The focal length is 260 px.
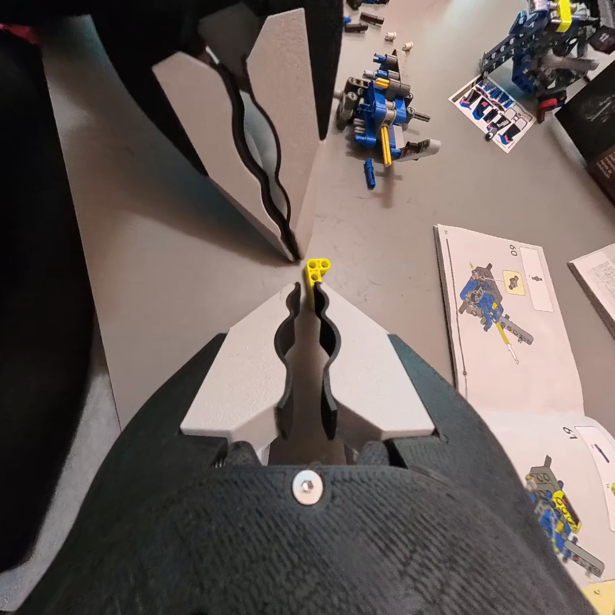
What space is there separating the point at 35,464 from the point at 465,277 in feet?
0.929

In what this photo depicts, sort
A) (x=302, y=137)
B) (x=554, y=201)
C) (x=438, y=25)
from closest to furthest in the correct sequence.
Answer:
(x=302, y=137), (x=554, y=201), (x=438, y=25)

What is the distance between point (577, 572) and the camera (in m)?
0.139

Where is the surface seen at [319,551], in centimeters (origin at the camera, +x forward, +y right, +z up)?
(4.2, 0.2, -4.0)

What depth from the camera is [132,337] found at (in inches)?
5.12

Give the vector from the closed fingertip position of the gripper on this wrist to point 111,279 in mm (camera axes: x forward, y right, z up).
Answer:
(-17, -103, 0)

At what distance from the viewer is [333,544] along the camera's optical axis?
0.043 meters

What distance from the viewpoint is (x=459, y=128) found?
0.245 m

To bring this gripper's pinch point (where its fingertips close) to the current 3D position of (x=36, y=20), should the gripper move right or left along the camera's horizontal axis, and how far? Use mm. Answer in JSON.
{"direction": "left", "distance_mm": 178}

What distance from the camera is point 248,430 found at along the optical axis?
6.5cm

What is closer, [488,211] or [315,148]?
[315,148]

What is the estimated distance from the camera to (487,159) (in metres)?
0.242

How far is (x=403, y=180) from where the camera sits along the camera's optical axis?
0.208 metres

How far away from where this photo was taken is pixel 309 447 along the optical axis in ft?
0.443

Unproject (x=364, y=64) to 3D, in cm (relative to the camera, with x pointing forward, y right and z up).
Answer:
(23.9, 5.3, 22.5)

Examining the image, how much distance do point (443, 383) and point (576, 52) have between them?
412 millimetres

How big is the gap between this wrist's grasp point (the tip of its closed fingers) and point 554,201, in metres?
0.269

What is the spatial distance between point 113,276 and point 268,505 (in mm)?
140

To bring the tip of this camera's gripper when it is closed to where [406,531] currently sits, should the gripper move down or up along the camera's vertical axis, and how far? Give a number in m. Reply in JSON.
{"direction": "down", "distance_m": 0.053}

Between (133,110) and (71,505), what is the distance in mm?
250

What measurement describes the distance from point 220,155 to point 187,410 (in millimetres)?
111

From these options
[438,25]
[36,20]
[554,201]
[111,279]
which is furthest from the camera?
[438,25]

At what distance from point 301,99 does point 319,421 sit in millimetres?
151

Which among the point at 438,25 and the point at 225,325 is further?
the point at 438,25

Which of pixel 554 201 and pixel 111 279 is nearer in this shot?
pixel 111 279

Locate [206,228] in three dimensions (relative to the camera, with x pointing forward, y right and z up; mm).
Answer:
(156, -61, 48)

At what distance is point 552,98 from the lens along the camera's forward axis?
279 millimetres
